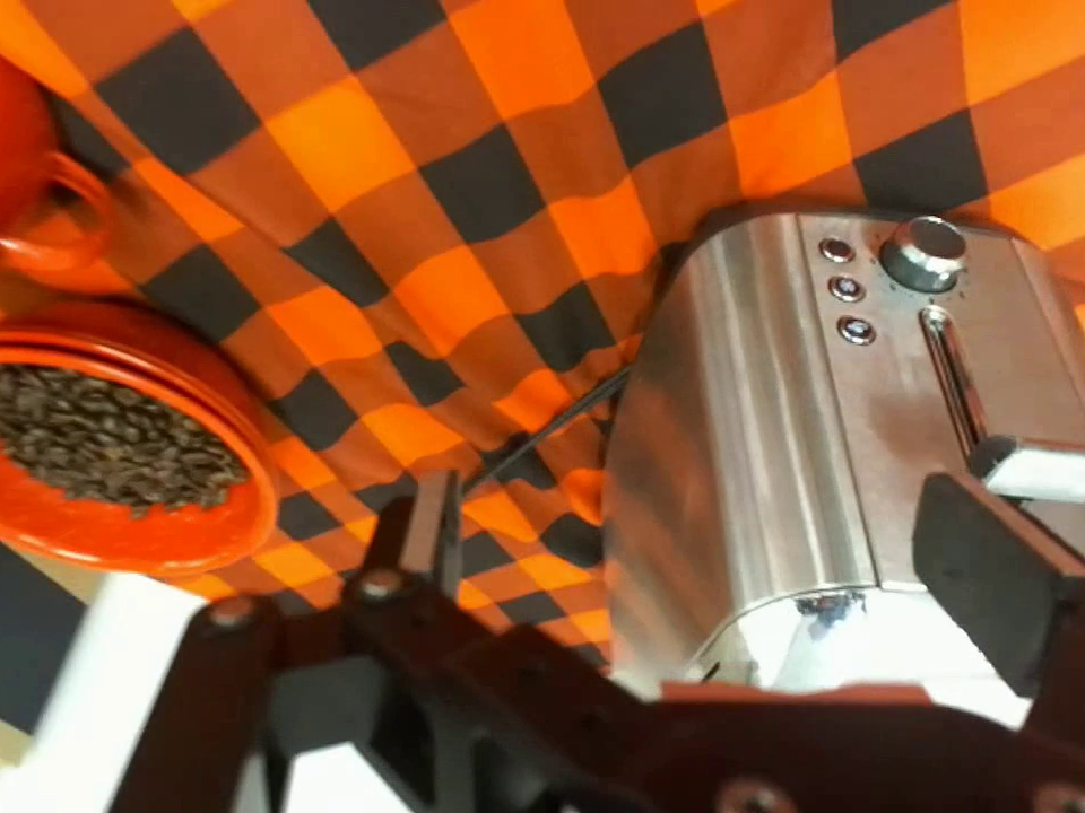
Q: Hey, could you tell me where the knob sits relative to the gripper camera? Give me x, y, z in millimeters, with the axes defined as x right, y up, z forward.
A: (126, 50, 264)
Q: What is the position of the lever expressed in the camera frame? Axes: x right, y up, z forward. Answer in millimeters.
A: (135, -16, 217)
